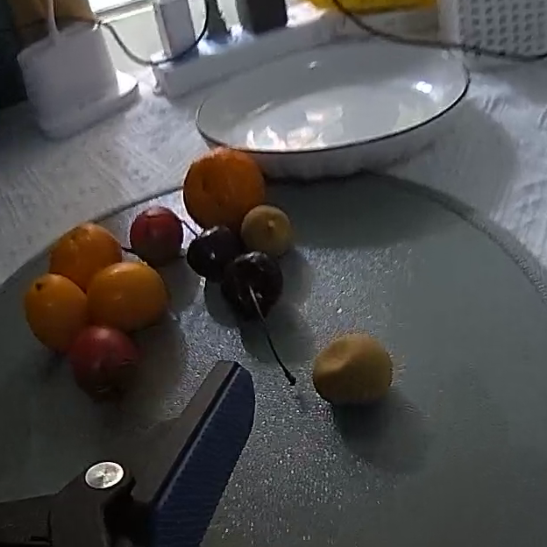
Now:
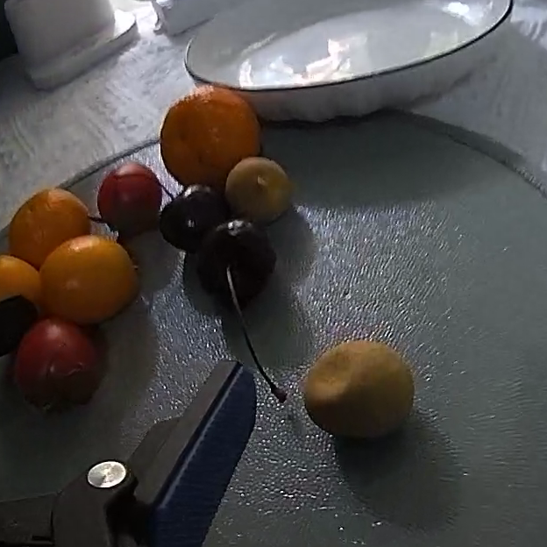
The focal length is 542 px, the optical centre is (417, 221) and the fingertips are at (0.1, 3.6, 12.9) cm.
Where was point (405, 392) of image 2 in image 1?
[388, 369]
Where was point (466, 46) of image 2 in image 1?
[431, 120]
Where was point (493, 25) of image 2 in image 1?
[453, 103]
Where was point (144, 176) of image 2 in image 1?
[169, 217]
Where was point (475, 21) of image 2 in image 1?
[437, 98]
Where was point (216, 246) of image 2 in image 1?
[238, 272]
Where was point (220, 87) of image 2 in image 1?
[231, 147]
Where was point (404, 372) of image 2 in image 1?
[387, 357]
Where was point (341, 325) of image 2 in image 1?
[335, 331]
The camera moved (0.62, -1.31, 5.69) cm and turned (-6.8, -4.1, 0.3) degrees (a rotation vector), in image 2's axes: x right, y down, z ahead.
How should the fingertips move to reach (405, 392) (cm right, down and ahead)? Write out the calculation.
Same point in image 1: (388, 369)
Lens distortion: small
Corrected for the turn = (388, 369) rotated by (6.8, 4.1, -0.3) degrees = (428, 302)
Disparity in y = 302 − 392 = -90 px
Pixels from centre = 302 − 221 = 81 px
Depth = (focal length × move down − pixels from centre × move ahead) / disparity = (542 × (-1.31) − 81 × 5.69) / (-90) = (-710.02 − 460.89) / (-90) = -1170.91 / (-90) = 13.0 cm
Right of the camera ≈ -0.3 cm
Down from the camera ≈ 4.3 cm
Offset = (right, down, depth) − fingertips = (-0.3, 4.3, 13.0) − (0.1, 3.6, 12.9) = (-0.4, 0.7, 0.1) cm
Between the fingers? yes
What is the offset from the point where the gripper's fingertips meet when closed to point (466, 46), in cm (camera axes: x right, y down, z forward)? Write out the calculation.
Same point in image 1: (431, 120)
Lens distortion: small
Corrected for the turn = (431, 120) rotated by (6.8, 4.1, -0.3) degrees = (470, 51)
Disparity in y = 51 − 46 = 5 px, too small to triangulate
Estimated depth ≈ 21.9 cm
Right of the camera ≈ 2.1 cm
Down from the camera ≈ -7.4 cm
Offset = (right, down, depth) − fingertips = (2.1, -7.4, 21.9) − (0.1, 3.6, 12.9) = (2.0, -11.0, 9.0) cm
Between the fingers? no
